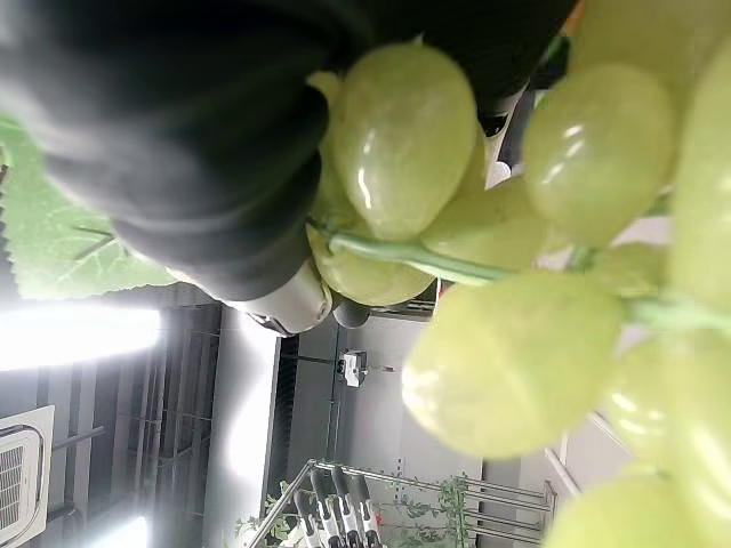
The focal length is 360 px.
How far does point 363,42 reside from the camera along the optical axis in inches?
2.39

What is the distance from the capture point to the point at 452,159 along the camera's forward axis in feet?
0.208

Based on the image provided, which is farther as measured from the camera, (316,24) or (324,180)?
(324,180)

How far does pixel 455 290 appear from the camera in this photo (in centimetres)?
6.8

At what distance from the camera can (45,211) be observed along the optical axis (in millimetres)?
107

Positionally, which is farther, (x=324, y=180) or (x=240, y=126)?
(x=324, y=180)

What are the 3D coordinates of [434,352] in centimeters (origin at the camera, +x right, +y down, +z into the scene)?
(1.5, 1.1, 6.4)

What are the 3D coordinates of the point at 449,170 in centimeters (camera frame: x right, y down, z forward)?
(1.8, -2.1, 6.4)

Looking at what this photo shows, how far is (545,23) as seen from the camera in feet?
0.249

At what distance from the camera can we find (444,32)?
2.84 inches

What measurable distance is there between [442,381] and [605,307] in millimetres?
27

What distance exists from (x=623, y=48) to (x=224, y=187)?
6.9cm

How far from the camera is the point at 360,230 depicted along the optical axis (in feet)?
0.254

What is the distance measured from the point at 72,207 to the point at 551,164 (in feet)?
0.404

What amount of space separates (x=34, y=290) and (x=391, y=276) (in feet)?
0.397

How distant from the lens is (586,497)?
0.056 metres
